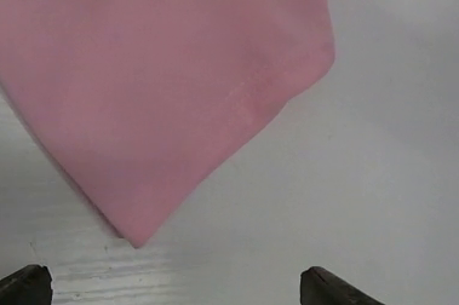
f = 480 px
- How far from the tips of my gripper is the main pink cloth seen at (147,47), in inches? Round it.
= 4
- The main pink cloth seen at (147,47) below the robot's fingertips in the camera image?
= no
